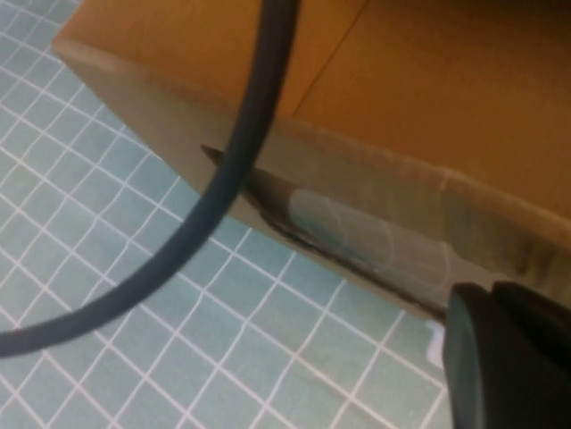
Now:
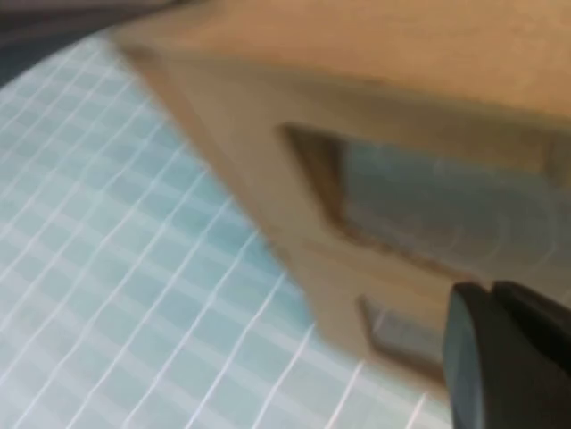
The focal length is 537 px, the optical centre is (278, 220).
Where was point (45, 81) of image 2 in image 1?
out of view
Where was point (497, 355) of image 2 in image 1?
on the gripper
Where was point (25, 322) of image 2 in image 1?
[67, 174]
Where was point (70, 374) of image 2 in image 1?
[113, 219]
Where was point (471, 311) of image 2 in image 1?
on the gripper
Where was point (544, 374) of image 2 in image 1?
on the gripper
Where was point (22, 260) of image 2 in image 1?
[61, 120]
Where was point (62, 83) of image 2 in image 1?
out of view
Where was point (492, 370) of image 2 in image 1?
on the gripper
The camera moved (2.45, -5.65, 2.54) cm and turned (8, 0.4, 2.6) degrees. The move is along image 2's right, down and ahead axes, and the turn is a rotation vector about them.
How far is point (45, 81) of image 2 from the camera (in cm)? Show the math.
In image 1: out of view, so can't triangulate
Depth ≈ 75.2 cm
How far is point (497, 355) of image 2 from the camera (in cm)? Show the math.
In image 1: it moves with the camera, so can't triangulate
Depth ≈ 6.9 cm
